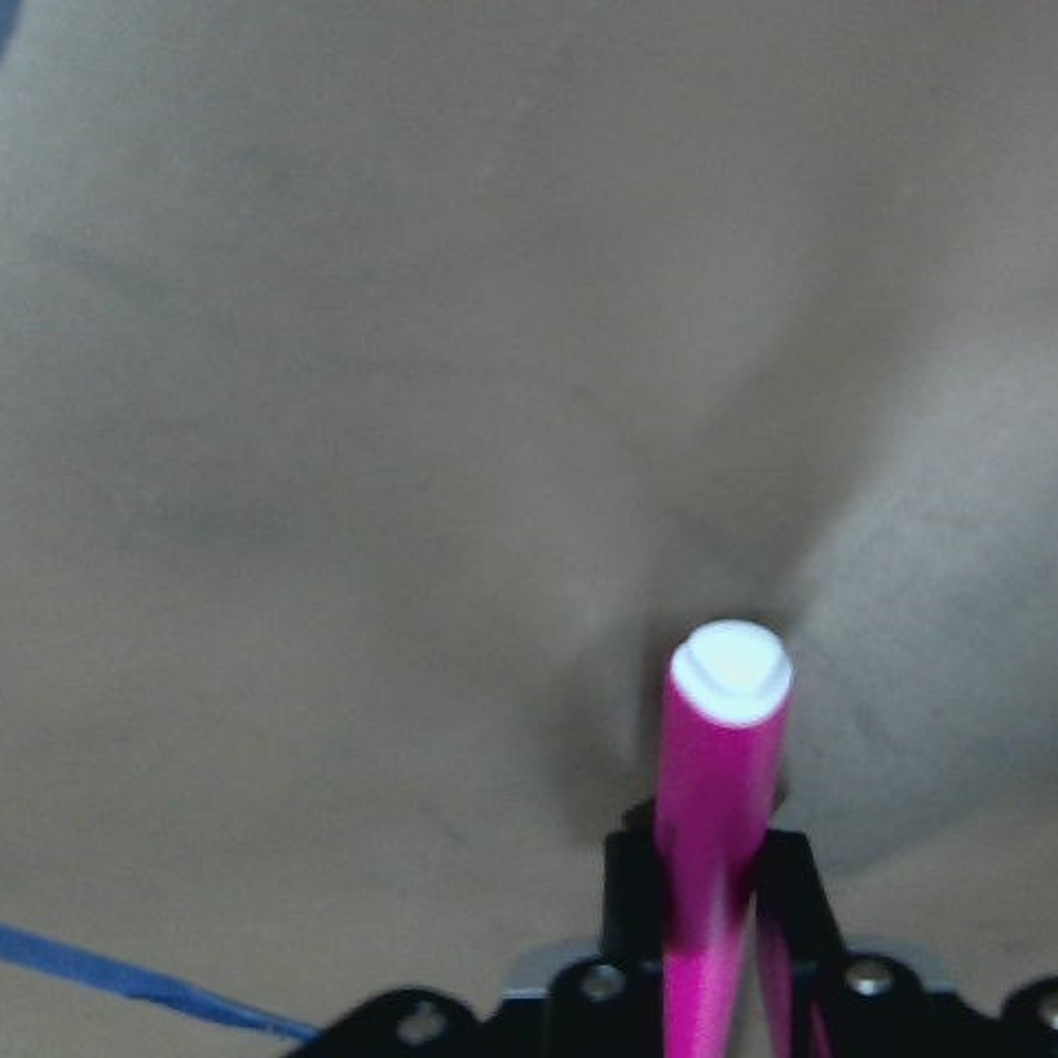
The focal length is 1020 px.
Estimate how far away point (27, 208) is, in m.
0.097
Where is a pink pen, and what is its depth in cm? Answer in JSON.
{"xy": [730, 673], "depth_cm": 12.5}
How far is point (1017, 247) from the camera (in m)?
0.105
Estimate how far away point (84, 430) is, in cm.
11.1
